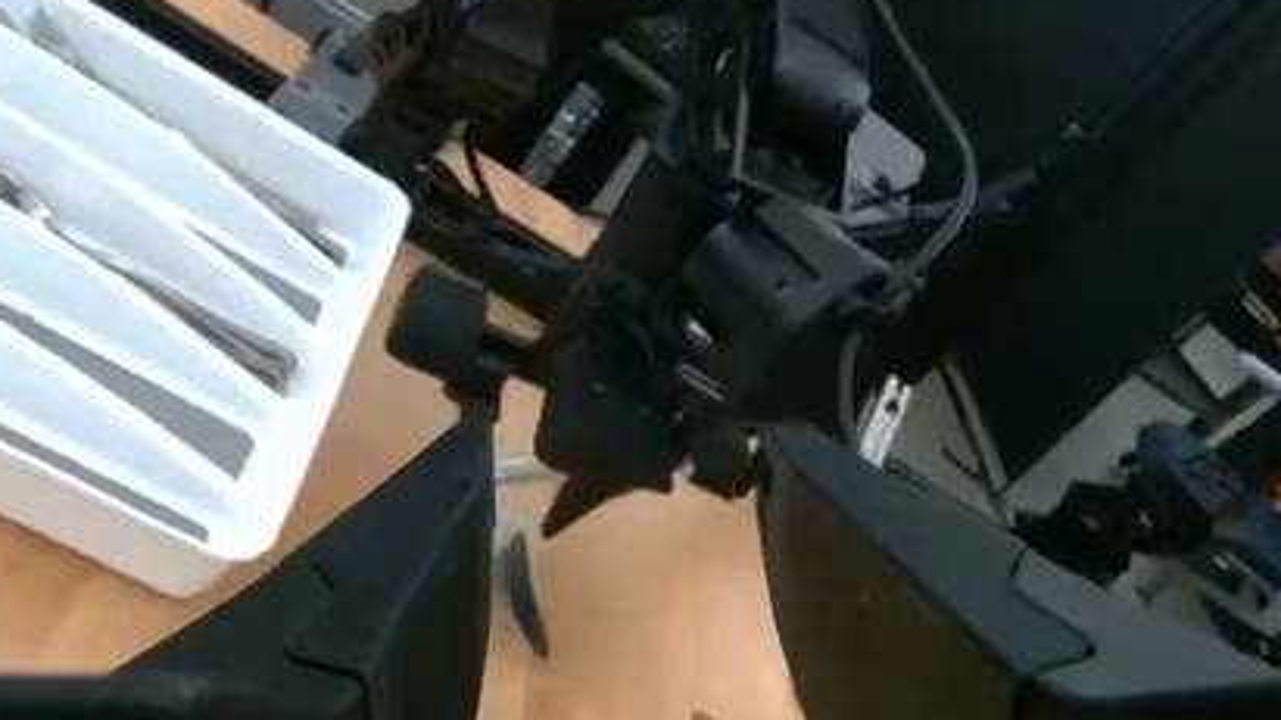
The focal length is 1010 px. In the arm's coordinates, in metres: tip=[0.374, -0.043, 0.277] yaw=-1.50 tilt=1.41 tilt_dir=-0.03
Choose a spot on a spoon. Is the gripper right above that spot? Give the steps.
Spoon: at (254, 350)
Where the gripper would land: below the image
Offset right in the image ≈ -0.021 m
Offset up in the image ≈ 0.330 m
Image right, in the arm's axes = (cos(yaw), sin(yaw)) = (cos(-1.50), sin(-1.50)) = (0.071, -0.997)
Image up, in the arm's axes = (-sin(yaw), cos(yaw)) = (0.997, 0.071)
Move = offset right × image right + offset up × image up = -0.021 × (0.071, -0.997) + 0.330 × (0.997, 0.071) = (0.328, 0.044) m
Goal = tip + move = (0.374, -0.043) + (0.328, 0.044) = (0.702, 0.001) m
Distance to move = √(0.328² + 0.044²) = 0.331 m
Lined up (within 0.02 m)? 0.331 ≥ 0.02, so no
